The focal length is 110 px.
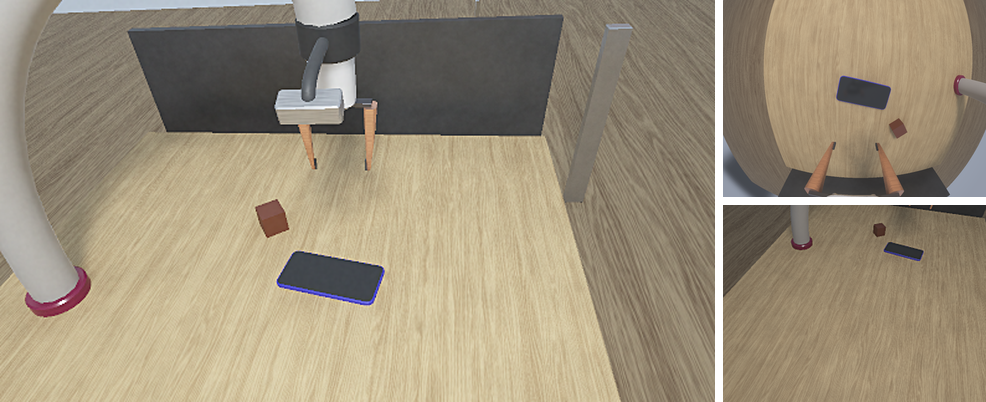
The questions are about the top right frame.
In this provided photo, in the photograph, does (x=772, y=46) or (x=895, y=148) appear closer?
(x=772, y=46)

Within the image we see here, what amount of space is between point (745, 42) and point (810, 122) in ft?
6.712

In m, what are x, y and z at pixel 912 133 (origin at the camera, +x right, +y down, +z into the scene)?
(0.226, 0.136, 0.370)

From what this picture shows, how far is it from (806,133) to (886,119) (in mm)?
294

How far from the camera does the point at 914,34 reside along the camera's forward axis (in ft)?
0.902

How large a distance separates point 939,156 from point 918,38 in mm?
618

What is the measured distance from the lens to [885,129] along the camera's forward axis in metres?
0.361

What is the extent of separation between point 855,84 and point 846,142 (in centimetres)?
21.3

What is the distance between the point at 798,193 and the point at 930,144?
0.701 meters

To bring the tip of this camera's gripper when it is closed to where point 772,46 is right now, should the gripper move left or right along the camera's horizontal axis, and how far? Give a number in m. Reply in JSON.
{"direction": "left", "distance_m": 0.292}

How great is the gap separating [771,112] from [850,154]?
1.176 ft

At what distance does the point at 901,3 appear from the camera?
0.798 feet

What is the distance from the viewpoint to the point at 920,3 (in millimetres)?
236

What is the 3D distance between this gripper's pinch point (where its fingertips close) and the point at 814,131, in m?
0.240

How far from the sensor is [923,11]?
0.246 m

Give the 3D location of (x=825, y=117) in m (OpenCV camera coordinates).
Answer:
(-0.096, 0.063, 0.347)

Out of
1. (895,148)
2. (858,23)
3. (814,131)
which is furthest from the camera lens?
(895,148)

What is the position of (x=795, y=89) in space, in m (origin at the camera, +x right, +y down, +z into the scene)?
(-0.194, -0.029, 0.321)

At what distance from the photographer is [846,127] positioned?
0.358 metres

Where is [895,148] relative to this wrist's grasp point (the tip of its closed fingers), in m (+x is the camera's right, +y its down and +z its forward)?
(0.164, 0.125, 0.211)

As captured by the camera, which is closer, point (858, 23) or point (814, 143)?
point (858, 23)

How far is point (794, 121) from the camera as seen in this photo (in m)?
0.352

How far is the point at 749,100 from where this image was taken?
1.232 metres

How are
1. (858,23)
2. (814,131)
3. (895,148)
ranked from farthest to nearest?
1. (895,148)
2. (814,131)
3. (858,23)

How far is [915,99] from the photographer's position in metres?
0.333

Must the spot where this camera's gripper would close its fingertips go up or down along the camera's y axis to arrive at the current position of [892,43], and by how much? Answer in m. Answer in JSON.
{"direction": "up", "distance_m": 0.244}
